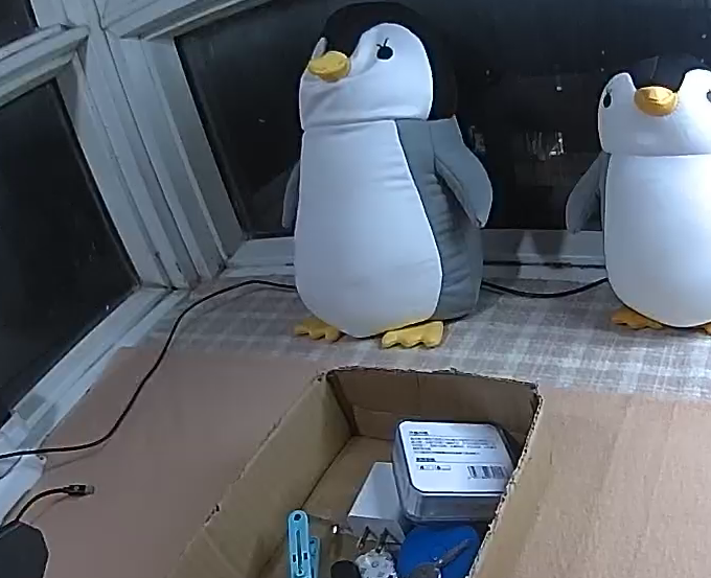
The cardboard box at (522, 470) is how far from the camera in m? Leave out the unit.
0.320

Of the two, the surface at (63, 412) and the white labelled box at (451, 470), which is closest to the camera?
white labelled box at (451, 470)

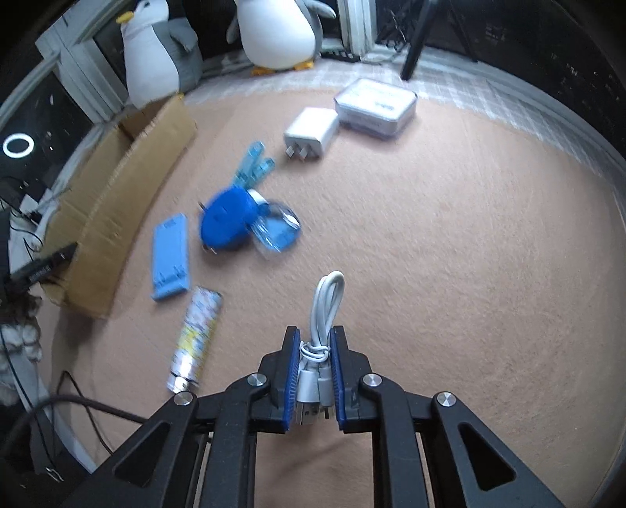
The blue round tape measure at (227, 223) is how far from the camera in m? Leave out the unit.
0.160

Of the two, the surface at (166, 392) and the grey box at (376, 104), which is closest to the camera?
surface at (166, 392)

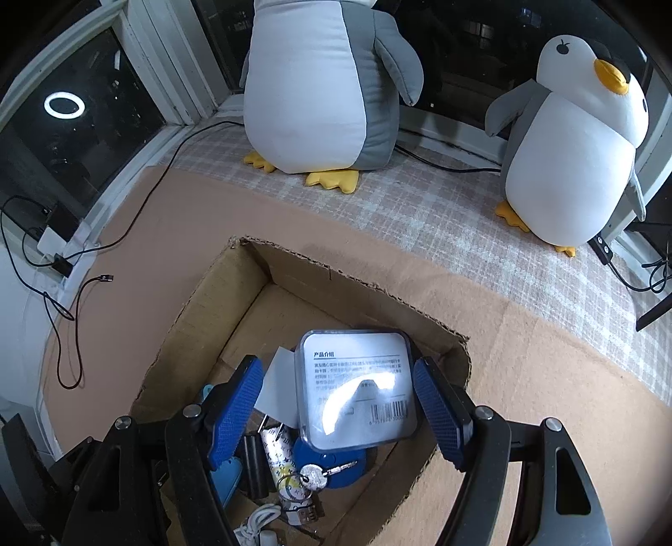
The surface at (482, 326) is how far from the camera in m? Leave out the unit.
0.182

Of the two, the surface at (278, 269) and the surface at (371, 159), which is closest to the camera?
surface at (278, 269)

